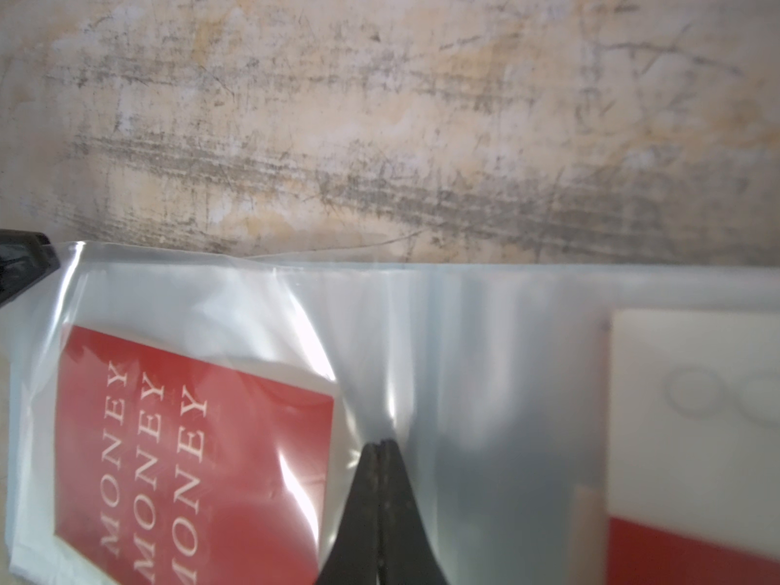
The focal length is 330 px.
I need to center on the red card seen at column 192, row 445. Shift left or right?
left

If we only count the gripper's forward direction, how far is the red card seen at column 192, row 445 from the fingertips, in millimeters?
11

